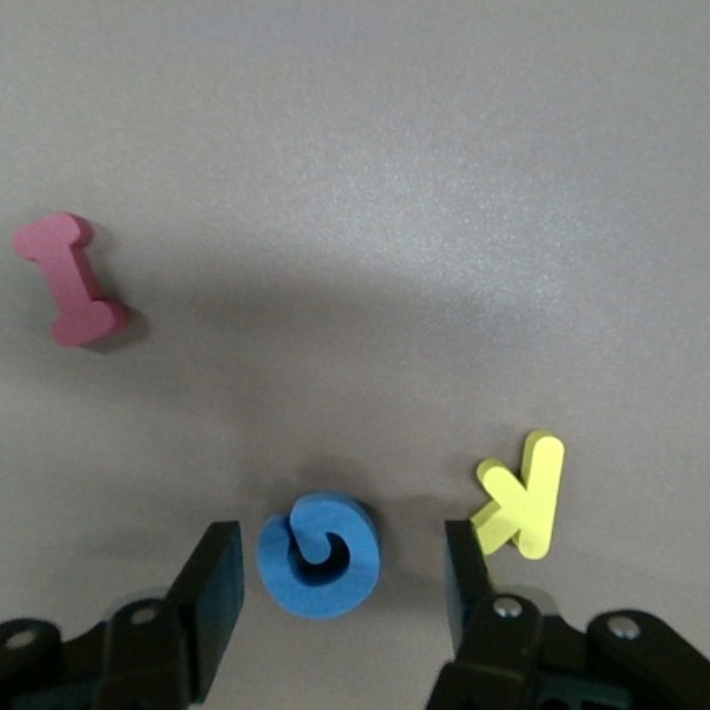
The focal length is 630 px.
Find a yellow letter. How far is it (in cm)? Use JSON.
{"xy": [519, 495], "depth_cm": 16.2}
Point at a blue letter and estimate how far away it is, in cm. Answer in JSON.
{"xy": [320, 555], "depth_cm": 16.0}
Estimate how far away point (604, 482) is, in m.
0.171
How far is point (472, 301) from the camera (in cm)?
16.5
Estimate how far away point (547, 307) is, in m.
0.167
